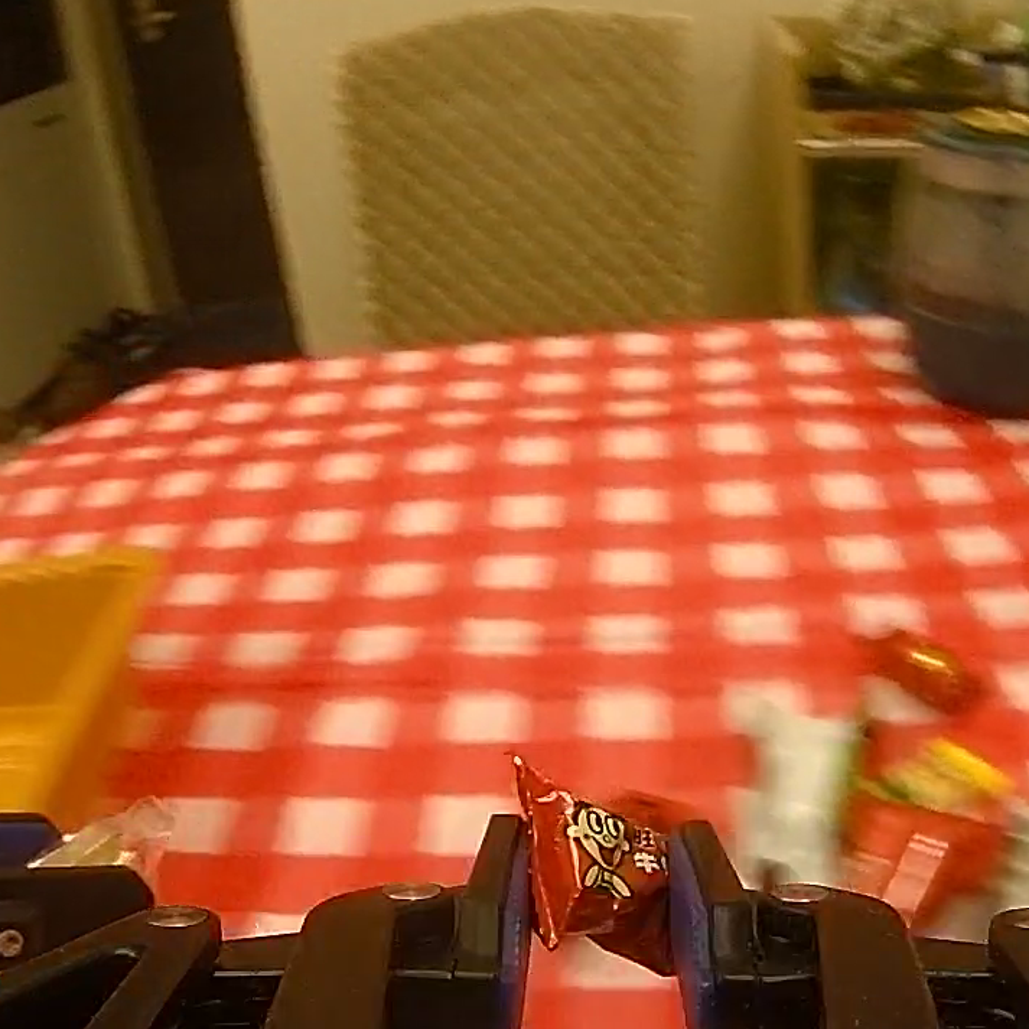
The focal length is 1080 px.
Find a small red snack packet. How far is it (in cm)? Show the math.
Location: (902, 660)
Edges: (869, 636), (975, 701)
Span in the image = √((975 - 869)² + (701 - 636)²) = 124 px
Real span ≈ 4.9 cm
Distance = focal length × real span / span in the image = 1080 × 4.9 / 124 = 42.7 cm
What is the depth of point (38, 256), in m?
2.665
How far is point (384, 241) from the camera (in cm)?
127.4
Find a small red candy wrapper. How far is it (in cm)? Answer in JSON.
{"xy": [598, 868], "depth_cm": 13.1}
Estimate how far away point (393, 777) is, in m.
0.404
